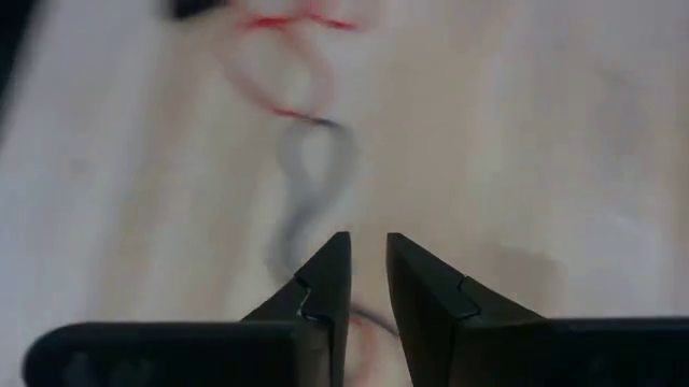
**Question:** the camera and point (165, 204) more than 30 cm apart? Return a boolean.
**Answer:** false

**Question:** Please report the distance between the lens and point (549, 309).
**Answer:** roughly 14.7 cm

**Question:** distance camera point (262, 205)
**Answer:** roughly 16.1 cm

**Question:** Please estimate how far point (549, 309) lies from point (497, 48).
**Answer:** roughly 11.9 cm

